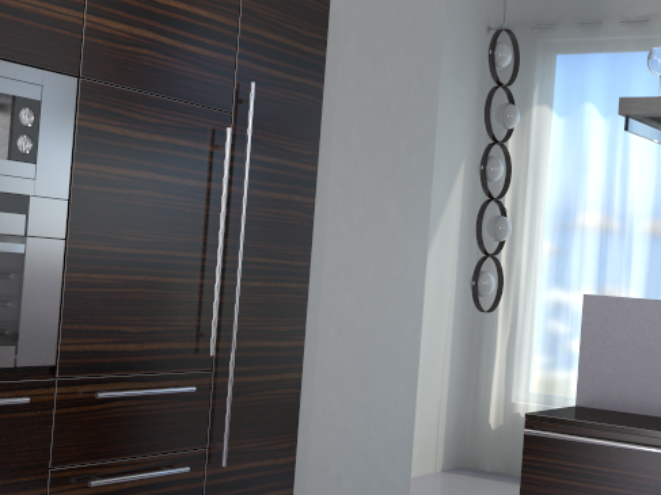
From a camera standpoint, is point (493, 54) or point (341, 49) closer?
point (341, 49)

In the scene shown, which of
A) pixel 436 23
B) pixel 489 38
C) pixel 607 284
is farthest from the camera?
pixel 489 38

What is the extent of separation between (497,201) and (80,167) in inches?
143

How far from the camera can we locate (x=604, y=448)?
4.19 meters

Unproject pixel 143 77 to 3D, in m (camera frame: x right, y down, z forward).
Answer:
(-0.66, -0.60, 4.28)

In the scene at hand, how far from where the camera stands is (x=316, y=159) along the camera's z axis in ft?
17.0

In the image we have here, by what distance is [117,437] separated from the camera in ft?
14.0

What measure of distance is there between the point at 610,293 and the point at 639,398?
3.24 m

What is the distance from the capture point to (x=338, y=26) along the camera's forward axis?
5.36 meters

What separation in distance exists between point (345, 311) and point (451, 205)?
272 cm

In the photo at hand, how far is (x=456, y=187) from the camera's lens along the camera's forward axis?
8133mm

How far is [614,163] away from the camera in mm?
7802

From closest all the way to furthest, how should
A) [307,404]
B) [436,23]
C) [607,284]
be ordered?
[307,404], [436,23], [607,284]

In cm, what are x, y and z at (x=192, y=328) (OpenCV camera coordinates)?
(-52, 31, 456)

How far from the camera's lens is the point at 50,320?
3.98 m

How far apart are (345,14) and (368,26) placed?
196 mm

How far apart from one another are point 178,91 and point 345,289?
1465mm

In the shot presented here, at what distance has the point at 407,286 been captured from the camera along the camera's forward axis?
5.98m

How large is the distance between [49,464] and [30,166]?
38.8 inches

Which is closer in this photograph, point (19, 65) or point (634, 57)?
point (19, 65)

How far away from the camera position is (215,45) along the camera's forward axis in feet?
15.0

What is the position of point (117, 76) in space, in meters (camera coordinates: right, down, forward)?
(-0.73, -0.59, 4.17)

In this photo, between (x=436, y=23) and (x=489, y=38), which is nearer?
(x=436, y=23)
